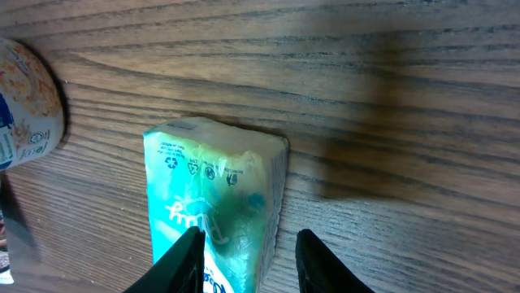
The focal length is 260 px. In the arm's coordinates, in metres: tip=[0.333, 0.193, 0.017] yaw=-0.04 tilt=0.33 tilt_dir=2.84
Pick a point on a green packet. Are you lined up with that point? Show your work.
Green packet: pixel (215, 163)
Where the gripper would land: (257, 242)
Gap right in the picture ≈ -0.014 m
Gap up in the picture ≈ 0.029 m
Picture right, in the arm's axes = (cos(yaw), sin(yaw)) = (cos(-0.04), sin(-0.04)) = (0.999, -0.040)
Picture up, in the arm's axes = (-sin(yaw), cos(yaw)) = (0.040, 0.999)
Move = gap right * picture right + gap up * picture up = -0.014 * (0.999, -0.040) + 0.029 * (0.040, 0.999) = (-0.013, 0.030) m
New position = tip + move = (0.333, 0.193) + (-0.013, 0.030) = (0.320, 0.223) m
Distance to move = sqrt((-0.013)^2 + 0.030^2) = 0.033 m
Lined up (within 0.02 m)? 0.033 >= 0.02, so no
